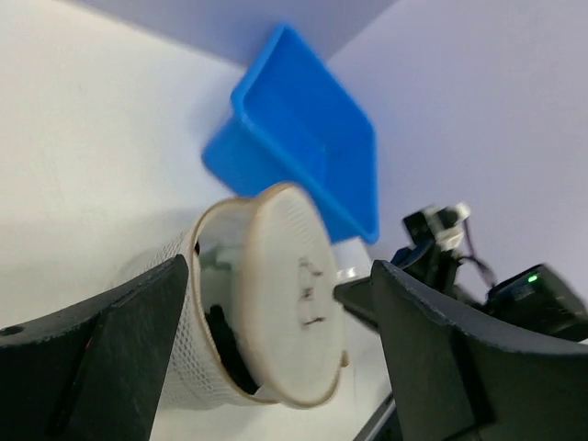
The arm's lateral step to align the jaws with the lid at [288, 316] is 0.3 cm to the right.
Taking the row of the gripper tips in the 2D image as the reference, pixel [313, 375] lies below it.
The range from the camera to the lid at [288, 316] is 24.8 cm.
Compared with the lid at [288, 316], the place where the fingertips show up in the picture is higher.
